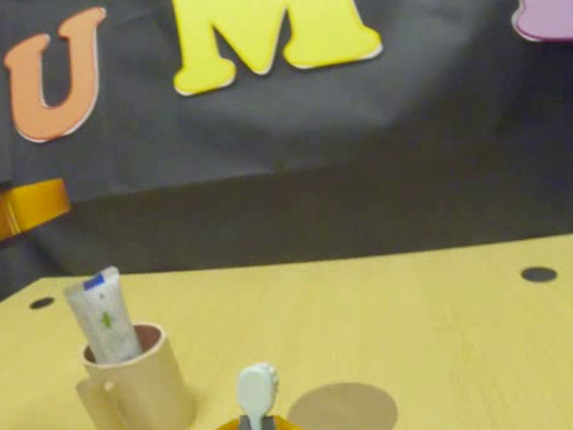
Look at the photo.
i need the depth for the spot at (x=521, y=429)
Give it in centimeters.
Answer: approx. 22.8 centimeters
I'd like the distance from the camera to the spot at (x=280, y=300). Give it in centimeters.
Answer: approx. 55.6 centimeters
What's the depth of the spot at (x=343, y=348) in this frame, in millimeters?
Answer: approx. 403 millimeters
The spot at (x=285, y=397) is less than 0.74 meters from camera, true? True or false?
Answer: true
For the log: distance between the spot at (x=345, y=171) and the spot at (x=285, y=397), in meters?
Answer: approx. 0.397 meters
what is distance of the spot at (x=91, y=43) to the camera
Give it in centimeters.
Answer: approx. 70.5 centimeters
